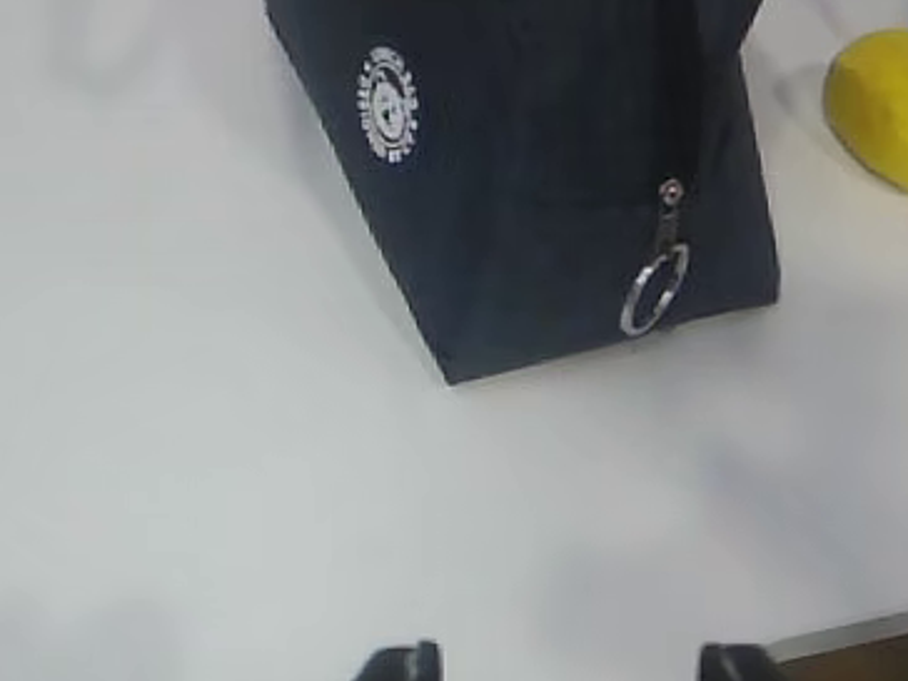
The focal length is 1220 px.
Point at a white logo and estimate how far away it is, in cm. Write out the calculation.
Pixel: (387, 101)
Endpoints: (387, 48), (387, 160)
Size in pixels = 160 - 48 = 112 px
Actual size ≈ 3.3 cm
Distance from the camera = focal length × actual size / size in pixels = 1220 × 3.3 / 112 = 35.9 cm
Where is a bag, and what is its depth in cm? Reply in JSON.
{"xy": [510, 28], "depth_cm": 30.5}
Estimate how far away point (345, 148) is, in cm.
40.1
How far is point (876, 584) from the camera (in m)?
0.35
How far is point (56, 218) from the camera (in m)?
0.41
